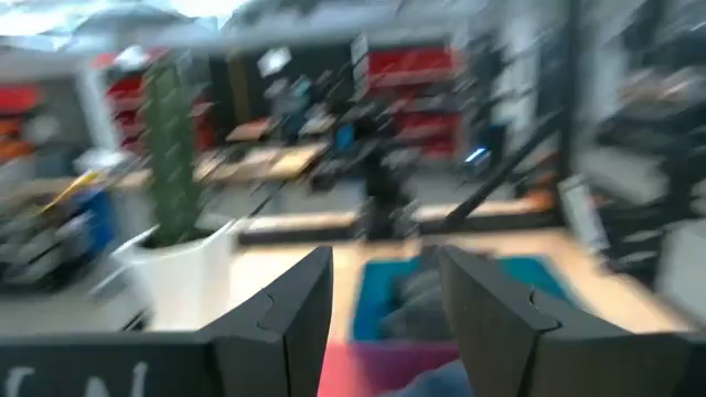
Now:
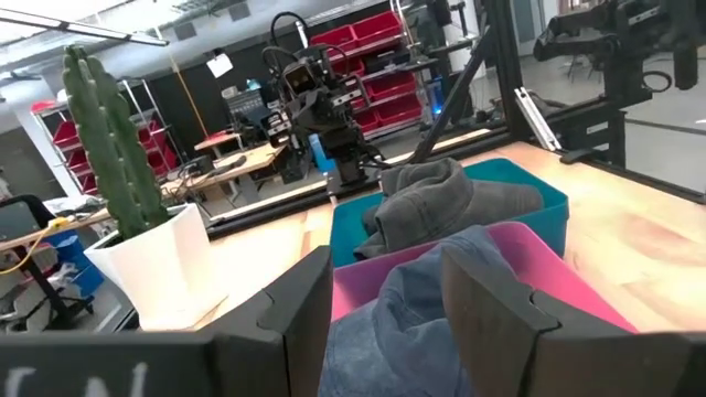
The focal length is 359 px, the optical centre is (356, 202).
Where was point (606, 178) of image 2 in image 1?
[648, 304]
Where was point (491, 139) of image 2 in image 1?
[531, 218]
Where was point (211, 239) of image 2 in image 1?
[232, 251]
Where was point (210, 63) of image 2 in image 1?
[268, 55]
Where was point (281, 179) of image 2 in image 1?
[307, 183]
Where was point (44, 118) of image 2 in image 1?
[102, 73]
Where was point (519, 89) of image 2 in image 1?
[572, 178]
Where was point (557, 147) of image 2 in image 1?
[604, 247]
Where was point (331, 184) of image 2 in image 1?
[362, 222]
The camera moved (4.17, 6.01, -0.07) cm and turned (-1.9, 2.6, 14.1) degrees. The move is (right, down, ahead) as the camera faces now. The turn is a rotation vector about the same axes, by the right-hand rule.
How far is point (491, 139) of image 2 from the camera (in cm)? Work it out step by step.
Same point in image 1: (531, 218)
Lens distortion: small
Without the rotation = (531, 218) rotated by (1.9, -2.6, -14.1) degrees = (509, 166)
Disparity in y = 166 - 139 = 27 px
Pixels from centre = 166 - 202 = -36 px
Depth = (focal length * move down - pixels from centre * move ahead) / disparity = (359 * 6.01 - (-36) * (-0.07)) / 27 = (2157.59 - 2.52) / 27 = 2155.07 / 27 = 79.8 cm
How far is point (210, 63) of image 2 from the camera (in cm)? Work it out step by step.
Same point in image 1: (268, 55)
Lens distortion: small
Without the rotation = (268, 55) rotated by (1.9, -2.6, -14.1) degrees = (214, 68)
Disparity in y = 68 - 63 = 5 px, too small to triangulate
Estimated depth ~ 439.7 cm
